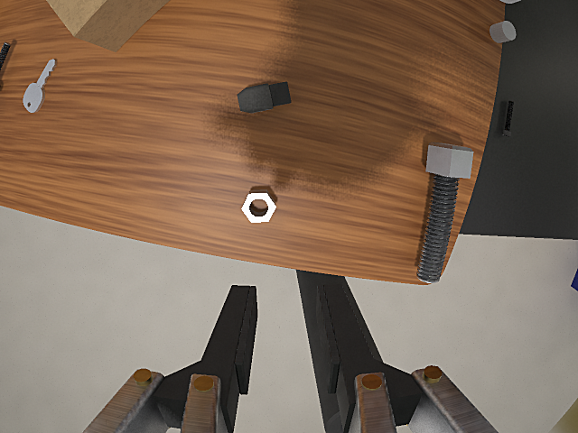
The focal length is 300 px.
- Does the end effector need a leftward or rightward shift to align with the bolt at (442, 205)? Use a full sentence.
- To bring the tool in line with the bolt at (442, 205), nudge it right.
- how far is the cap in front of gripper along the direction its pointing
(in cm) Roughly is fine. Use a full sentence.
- Ignoring sideways offset, the cap is ahead of the fingertips along the approach axis by 9 cm.
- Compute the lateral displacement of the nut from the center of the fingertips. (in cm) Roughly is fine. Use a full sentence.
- With respect to the gripper tips, the lateral displacement of the nut is 2 cm left.
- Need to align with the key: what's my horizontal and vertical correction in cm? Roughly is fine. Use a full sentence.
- You point straight at the key after moving 19 cm left and 11 cm up.
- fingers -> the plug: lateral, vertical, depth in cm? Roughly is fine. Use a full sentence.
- Seen from the gripper's frame, the fingertips reach the plug by moving 1 cm left, 8 cm up and 9 cm forward.
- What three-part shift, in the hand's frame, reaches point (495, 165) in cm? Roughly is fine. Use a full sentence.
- The three-part move needed to put the fingertips on point (495, 165) is 17 cm right, 4 cm up and 11 cm forward.
